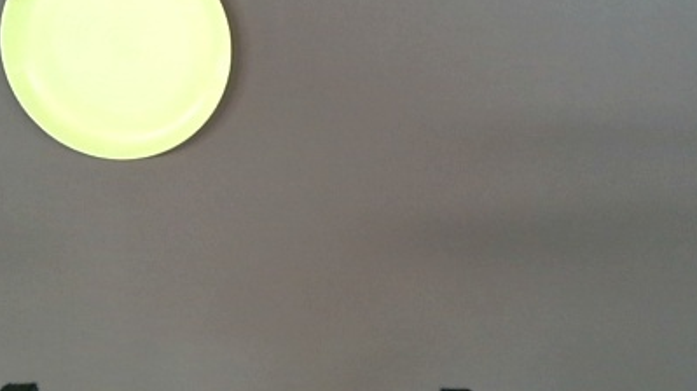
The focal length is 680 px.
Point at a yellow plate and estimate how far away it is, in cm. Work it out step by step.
Pixel: (114, 30)
Opposite edges: (0, 44), (229, 44)
Apparent size = 229 - 0 = 229 px
Real size ≈ 18.4 cm
Depth = focal length * real size / apparent size = 680 * 18.4 / 229 = 54.6 cm
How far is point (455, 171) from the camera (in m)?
0.60
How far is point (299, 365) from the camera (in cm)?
64.4
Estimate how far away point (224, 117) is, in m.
0.58
